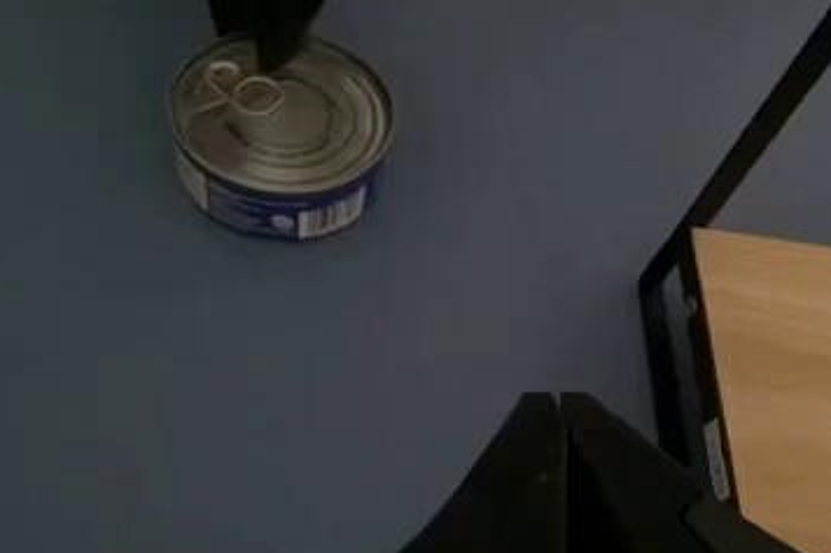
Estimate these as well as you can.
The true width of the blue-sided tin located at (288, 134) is 79 mm.
